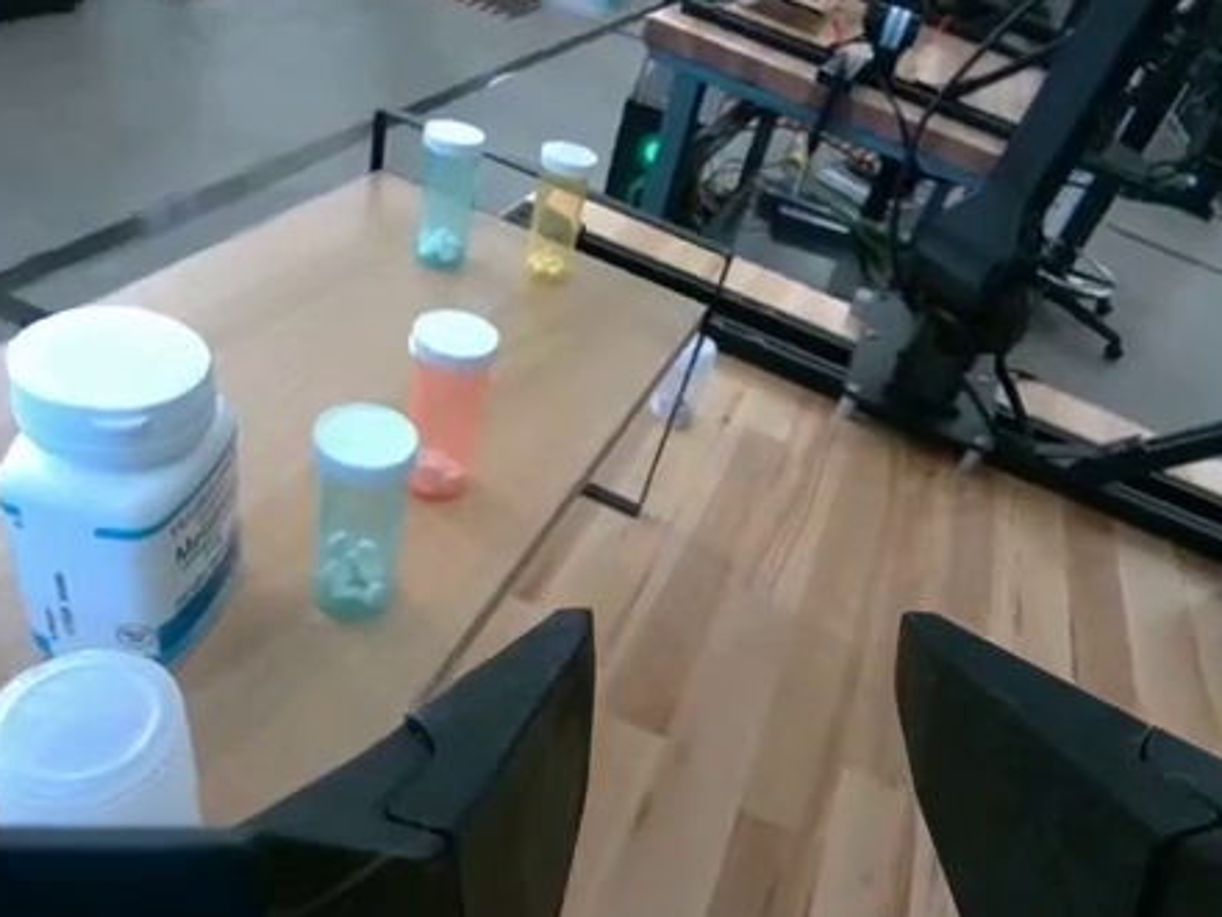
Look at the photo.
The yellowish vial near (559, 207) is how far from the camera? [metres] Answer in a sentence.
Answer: That's 0.429m.
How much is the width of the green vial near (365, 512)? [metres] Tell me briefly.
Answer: Around 0.023m, I'd say.
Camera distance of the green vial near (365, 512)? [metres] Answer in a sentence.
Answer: It's roughly 0.238m from the lens.
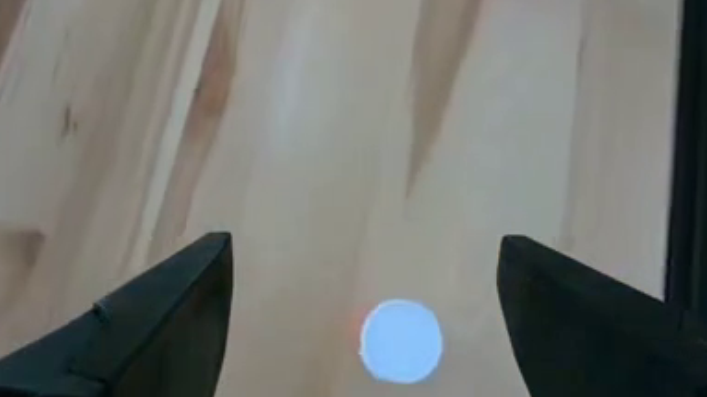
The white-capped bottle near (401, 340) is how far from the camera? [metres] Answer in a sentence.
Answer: That's 0.190m.
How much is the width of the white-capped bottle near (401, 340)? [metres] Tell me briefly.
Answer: Around 0.027m, I'd say.
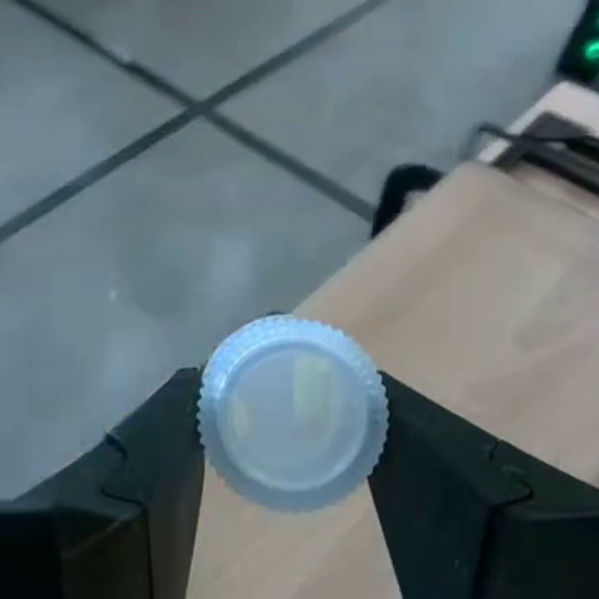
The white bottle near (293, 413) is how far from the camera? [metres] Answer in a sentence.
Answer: That's 0.086m.
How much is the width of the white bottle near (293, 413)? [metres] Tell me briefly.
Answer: Around 0.031m, I'd say.
